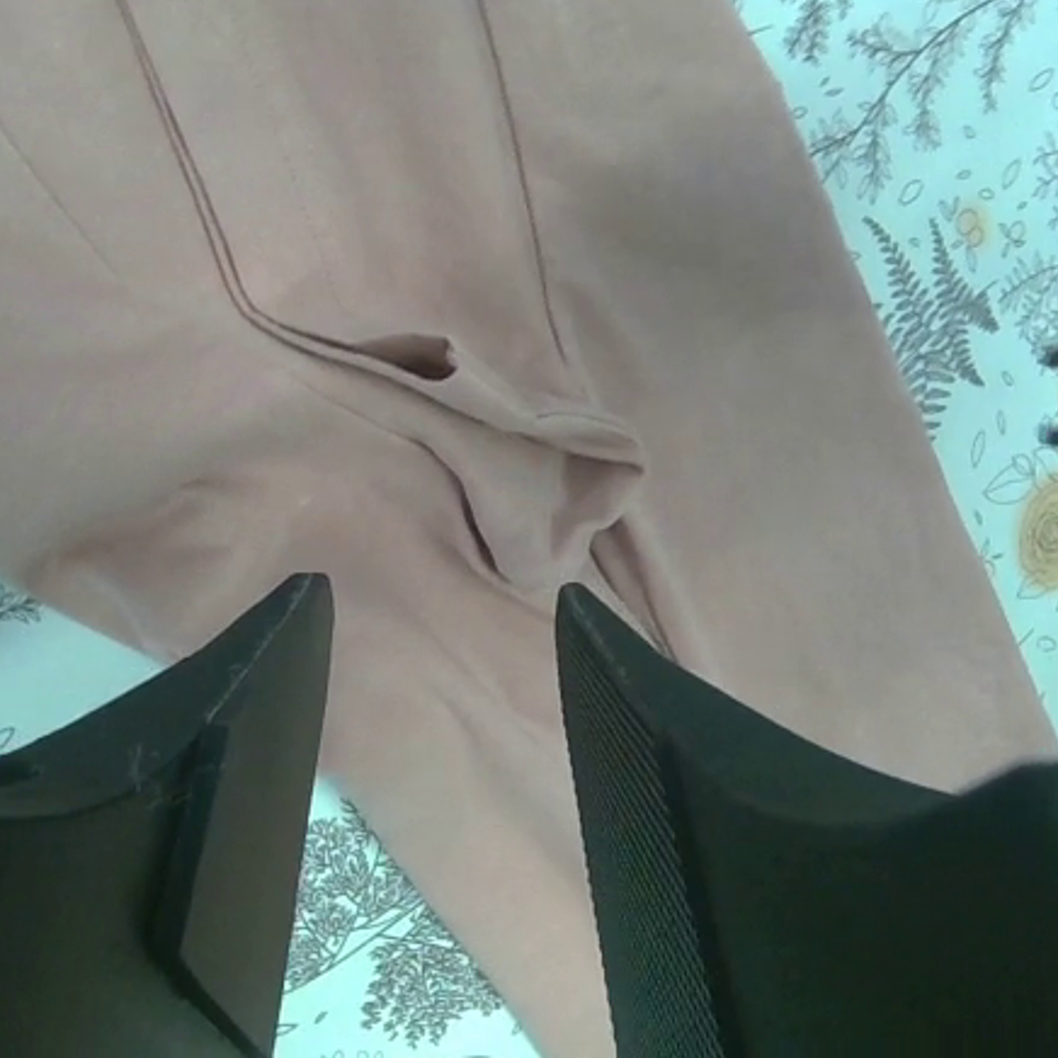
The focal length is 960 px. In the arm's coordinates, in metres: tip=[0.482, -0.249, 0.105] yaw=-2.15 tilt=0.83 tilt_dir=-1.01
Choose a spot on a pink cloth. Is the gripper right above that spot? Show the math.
Pink cloth: at (212, 246)
Where the gripper would land: (285, 511)
Offset right in the picture ~ -0.016 m
Offset up in the picture ~ 0.061 m
Picture right, in the arm's axes = (cos(yaw), sin(yaw)) = (cos(-2.15), sin(-2.15)) = (-0.547, -0.837)
Picture up, in the arm's axes = (-sin(yaw), cos(yaw)) = (0.837, -0.547)
Move = offset right * picture right + offset up * picture up = -0.016 * (-0.547, -0.837) + 0.061 * (0.837, -0.547) = (0.060, -0.020) m
New position = tip + move = (0.482, -0.249) + (0.060, -0.020) = (0.542, -0.269) m
Length of the move = sqrt(0.060**2 + (-0.020)**2) = 0.063 m
Lined up (within 0.02 m)? 0.063 >= 0.02, so no
